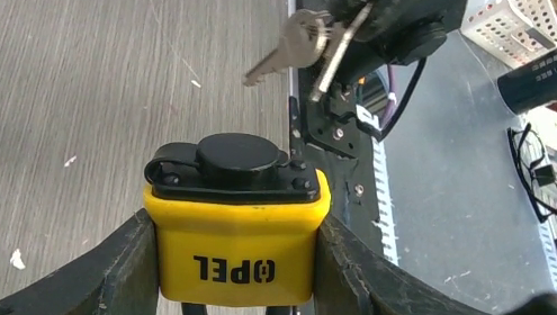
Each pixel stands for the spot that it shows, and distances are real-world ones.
Operator: What's the straight distance from the spot at [384, 71] over to the spot at [25, 214]? Answer in a sentence.
Robot: Measured point to point, the spot at [384, 71] and the spot at [25, 214] are 43.1 cm apart.
Operator: Say the depth of the spot at [25, 214]. Answer in a sentence.
Robot: In this image, the depth of the spot at [25, 214] is roughly 25.2 cm.
Operator: How far is the spot at [520, 119] from where the picture was taken? Answer in a sentence.
Robot: The range from the camera to the spot at [520, 119] is 82.4 cm.
Operator: The spot at [502, 290] to the spot at [348, 180], how far? Answer in a sentence.
Robot: The segment joining the spot at [502, 290] and the spot at [348, 180] has a length of 26.1 cm.
Operator: I need to know which is nearer the camera, the spot at [187, 110] or the spot at [502, 290]. Answer in a sentence.
Robot: In the depth comparison of the spot at [187, 110] and the spot at [502, 290], the closer one is the spot at [187, 110].
Operator: In this image, which is closer: the spot at [384, 71] or the spot at [348, 180]? Answer in a sentence.
Robot: Between the spot at [384, 71] and the spot at [348, 180], the lens is nearest to the spot at [348, 180].
Operator: Report the depth value at the spot at [172, 285]. Tell me briefly.
Robot: The spot at [172, 285] is at a depth of 13.3 cm.
